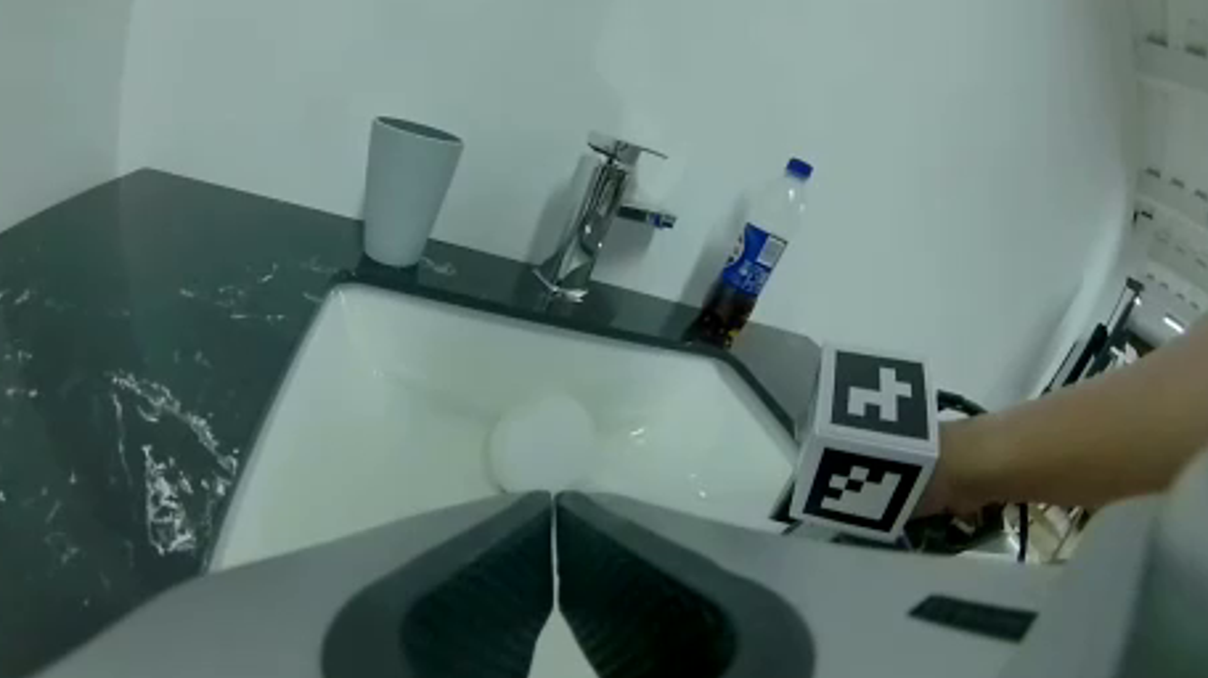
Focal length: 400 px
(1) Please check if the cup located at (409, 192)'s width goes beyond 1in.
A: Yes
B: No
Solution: A
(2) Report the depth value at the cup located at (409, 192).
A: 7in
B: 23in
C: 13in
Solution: C
